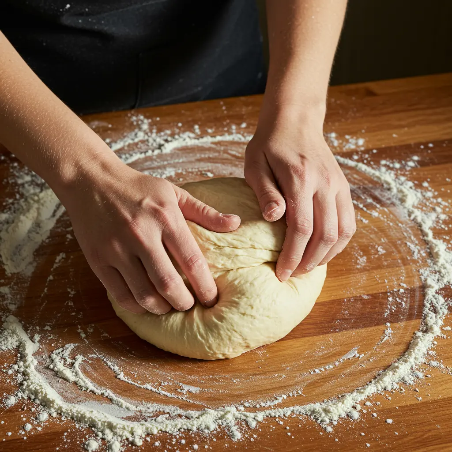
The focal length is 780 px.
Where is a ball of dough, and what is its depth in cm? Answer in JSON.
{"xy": [235, 282], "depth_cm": 78.9}
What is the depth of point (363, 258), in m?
0.89
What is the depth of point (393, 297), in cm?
84.6
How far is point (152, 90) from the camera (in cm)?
109.5
